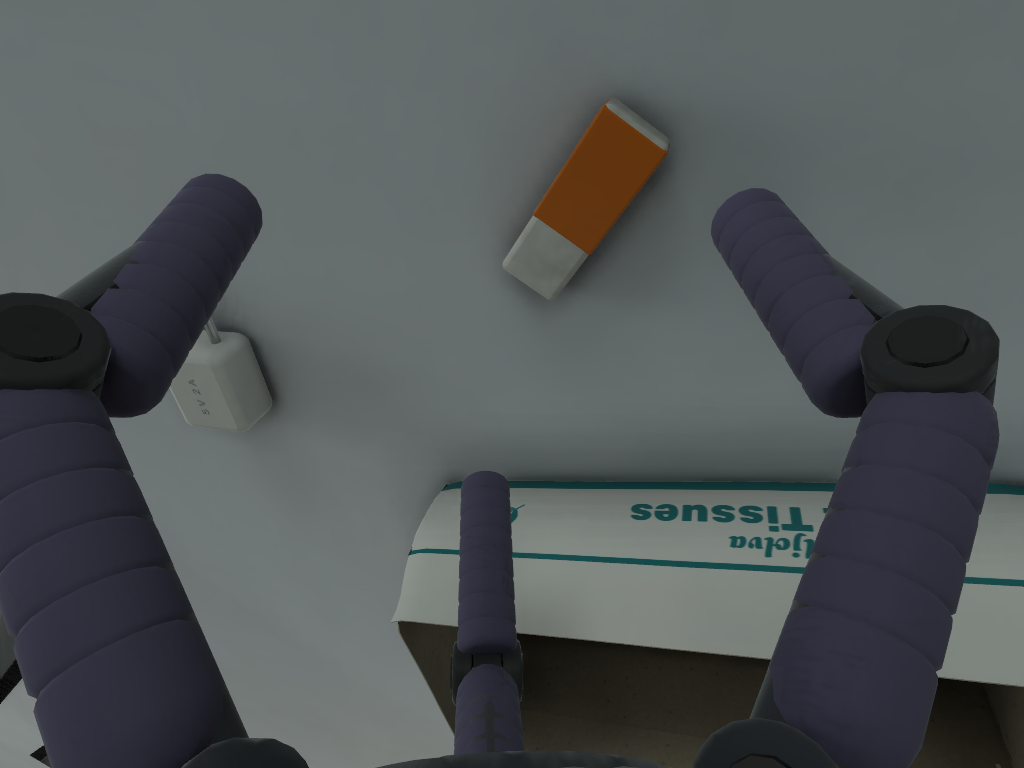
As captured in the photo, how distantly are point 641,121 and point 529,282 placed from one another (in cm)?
6.0

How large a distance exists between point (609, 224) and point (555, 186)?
0.066 ft

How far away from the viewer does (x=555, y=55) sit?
169 millimetres

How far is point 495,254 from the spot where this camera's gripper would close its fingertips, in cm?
8.7

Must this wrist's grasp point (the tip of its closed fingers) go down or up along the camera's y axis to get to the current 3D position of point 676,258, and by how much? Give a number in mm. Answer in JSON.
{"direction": "up", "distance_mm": 29}

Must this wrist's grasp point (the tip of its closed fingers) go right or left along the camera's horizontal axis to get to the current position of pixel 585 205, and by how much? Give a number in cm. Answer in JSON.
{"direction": "right", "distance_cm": 2.8}

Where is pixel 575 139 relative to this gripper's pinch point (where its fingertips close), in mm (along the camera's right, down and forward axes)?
(25, -64, 50)

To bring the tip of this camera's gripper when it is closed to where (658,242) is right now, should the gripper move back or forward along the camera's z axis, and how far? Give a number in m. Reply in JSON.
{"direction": "forward", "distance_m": 0.061}

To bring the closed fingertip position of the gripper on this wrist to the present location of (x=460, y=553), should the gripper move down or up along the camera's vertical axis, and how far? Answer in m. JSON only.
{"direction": "down", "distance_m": 0.056}

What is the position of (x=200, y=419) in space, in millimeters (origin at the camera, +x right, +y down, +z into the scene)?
(-145, 17, 271)

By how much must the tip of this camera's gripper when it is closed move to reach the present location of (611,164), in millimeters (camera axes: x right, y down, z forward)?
(34, -52, 40)

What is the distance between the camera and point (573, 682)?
30.3cm

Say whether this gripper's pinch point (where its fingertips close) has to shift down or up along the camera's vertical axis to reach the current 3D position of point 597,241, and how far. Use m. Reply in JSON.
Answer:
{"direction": "up", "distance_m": 0.033}

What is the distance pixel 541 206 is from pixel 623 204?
25mm

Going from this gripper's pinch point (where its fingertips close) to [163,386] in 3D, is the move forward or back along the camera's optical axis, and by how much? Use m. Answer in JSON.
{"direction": "back", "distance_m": 0.054}

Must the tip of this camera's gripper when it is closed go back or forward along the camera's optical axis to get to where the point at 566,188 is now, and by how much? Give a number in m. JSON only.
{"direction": "forward", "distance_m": 0.048}

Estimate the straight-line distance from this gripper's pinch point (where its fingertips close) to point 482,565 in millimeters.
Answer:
58

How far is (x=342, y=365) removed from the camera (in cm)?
26.0

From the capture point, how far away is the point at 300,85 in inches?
7.66

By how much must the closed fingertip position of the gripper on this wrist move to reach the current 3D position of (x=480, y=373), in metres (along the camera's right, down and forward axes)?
(-0.008, 0.007, 0.111)
